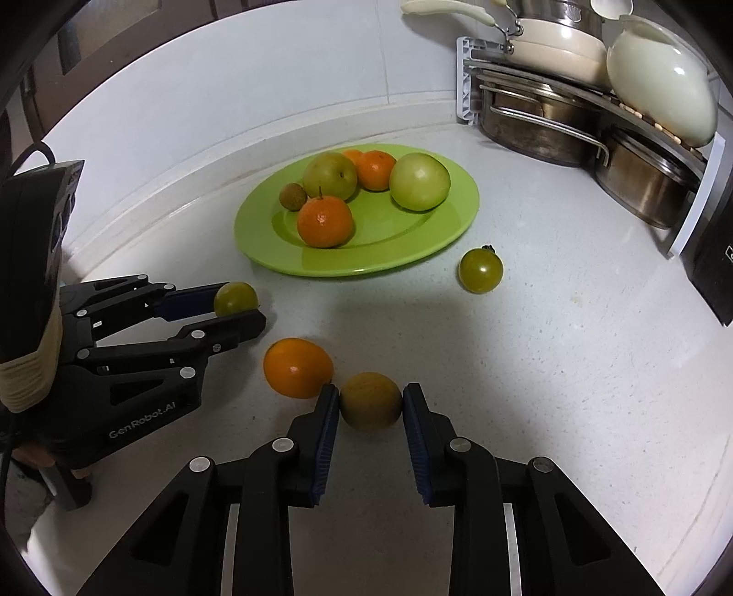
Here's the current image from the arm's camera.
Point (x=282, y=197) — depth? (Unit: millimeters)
Looks like 236 millimeters.
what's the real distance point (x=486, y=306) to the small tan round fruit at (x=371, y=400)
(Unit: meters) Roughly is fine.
Somewhere around 0.10 meters.
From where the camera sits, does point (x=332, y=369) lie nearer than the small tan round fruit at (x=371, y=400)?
No
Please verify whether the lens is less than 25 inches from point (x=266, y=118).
Yes
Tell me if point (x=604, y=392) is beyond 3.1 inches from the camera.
Yes
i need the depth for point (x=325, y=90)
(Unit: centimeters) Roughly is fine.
30 centimeters from the camera.
